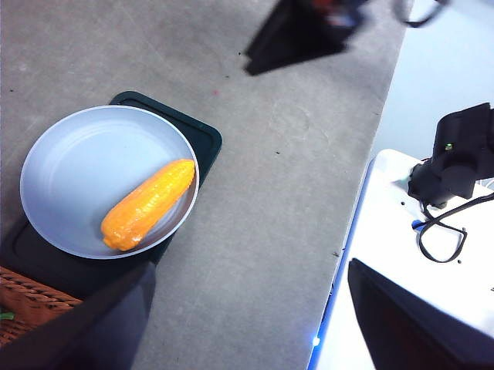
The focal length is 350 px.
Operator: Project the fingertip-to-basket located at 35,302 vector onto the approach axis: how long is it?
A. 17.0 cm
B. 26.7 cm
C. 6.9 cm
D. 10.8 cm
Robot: A
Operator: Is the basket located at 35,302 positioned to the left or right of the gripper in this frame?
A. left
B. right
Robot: A
